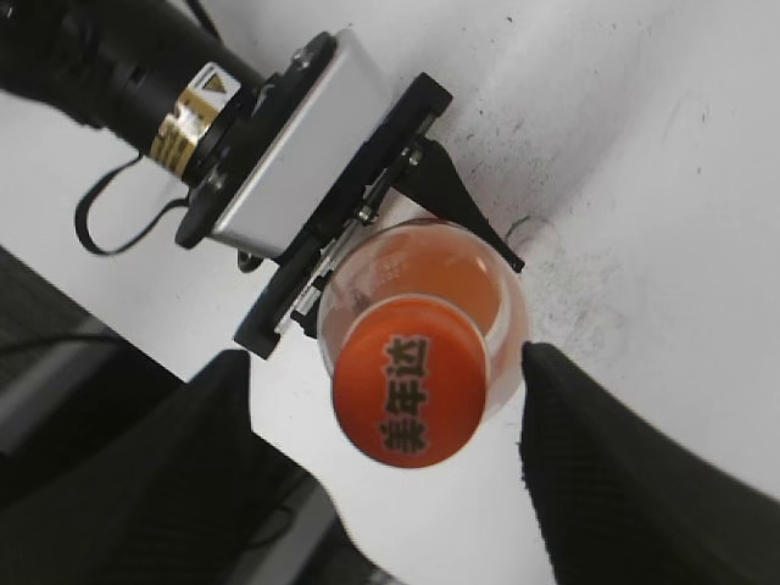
If pixel rows were numbered from the bottom of the photo upward, which of the label at (212, 88) or the bottle at (423, 323) would sit on a higher-numbered row?
=> The label
Does the label at (212, 88) fail to be nearer the camera than the bottle at (423, 323)?
=> Yes
Does nudging the label at (212, 88) on its left side, as the camera sees it, move it closer or farther, relative to the orange cap at (410, 374)?
=> Closer
Looking from the camera, should the label 'the label at (212, 88) is on the right of the bottle at (423, 323)' be rejected?
=> Yes
With depth measured from the camera, does `depth(the label at (212, 88)) < depth(the bottle at (423, 323))` hold?
=> No
In pixel coordinates where y counts downward from the top row, which of the label at (212, 88) or the bottle at (423, 323) has the larger y value?
=> The bottle
